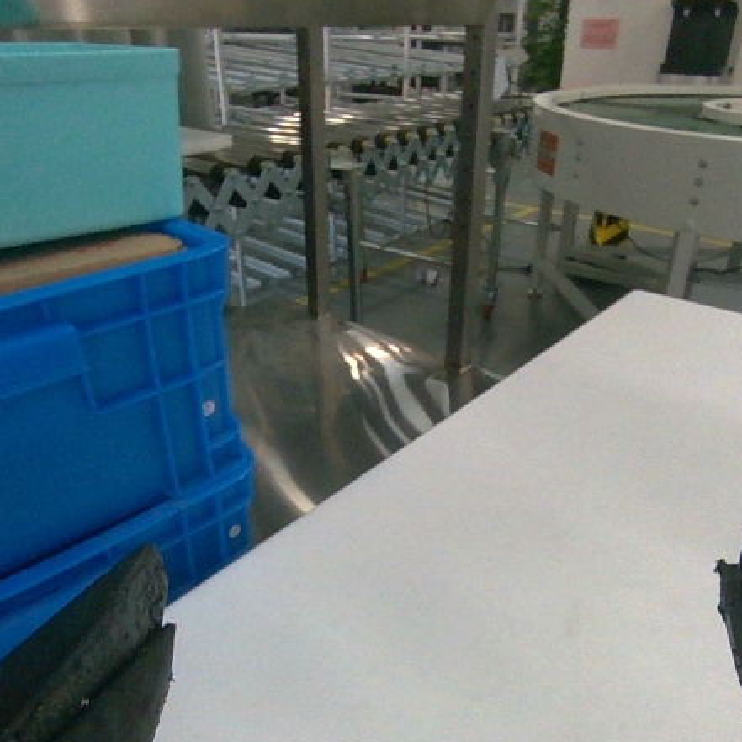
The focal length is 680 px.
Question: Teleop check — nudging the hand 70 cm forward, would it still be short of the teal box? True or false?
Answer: False

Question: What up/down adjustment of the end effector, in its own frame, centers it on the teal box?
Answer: 1.1 cm up

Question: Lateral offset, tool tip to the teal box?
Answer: 22.1 cm left

